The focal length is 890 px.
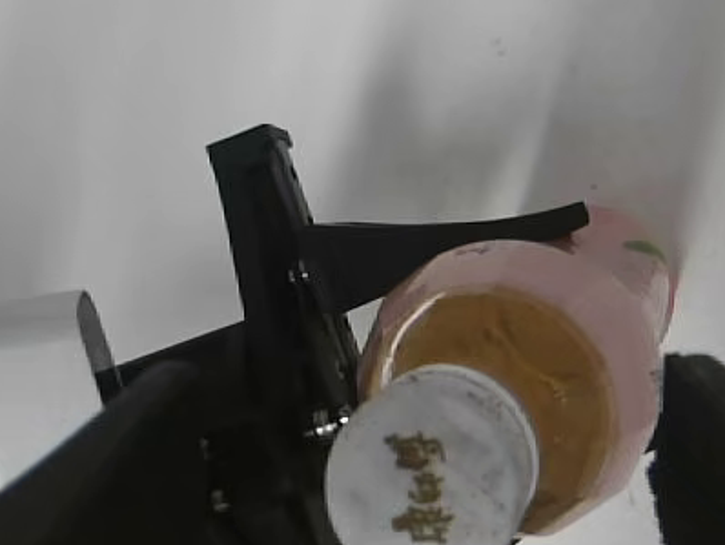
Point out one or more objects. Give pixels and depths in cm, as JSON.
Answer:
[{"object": "cap", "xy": [428, 476], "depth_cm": 13.0}]

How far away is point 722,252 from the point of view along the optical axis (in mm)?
320

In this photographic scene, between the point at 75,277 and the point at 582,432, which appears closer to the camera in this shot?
the point at 582,432

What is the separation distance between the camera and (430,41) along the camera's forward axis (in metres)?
0.353

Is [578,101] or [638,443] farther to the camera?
[578,101]

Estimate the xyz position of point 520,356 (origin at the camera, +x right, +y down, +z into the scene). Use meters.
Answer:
(0.029, 0.015, 0.163)

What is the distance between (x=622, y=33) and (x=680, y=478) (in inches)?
9.95

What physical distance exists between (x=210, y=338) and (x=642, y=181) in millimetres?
180

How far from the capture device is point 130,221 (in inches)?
16.21

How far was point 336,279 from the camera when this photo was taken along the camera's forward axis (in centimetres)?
22.5

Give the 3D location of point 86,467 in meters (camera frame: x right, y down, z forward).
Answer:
(-0.027, 0.019, 0.093)

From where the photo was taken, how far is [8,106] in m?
0.429

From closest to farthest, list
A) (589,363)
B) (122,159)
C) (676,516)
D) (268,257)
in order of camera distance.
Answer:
1. (676,516)
2. (589,363)
3. (268,257)
4. (122,159)

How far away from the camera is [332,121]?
0.372 meters

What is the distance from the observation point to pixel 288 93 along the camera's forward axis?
1.239ft

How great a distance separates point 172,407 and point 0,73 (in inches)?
14.44

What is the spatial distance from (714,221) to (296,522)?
19.4cm

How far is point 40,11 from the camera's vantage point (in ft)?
1.367
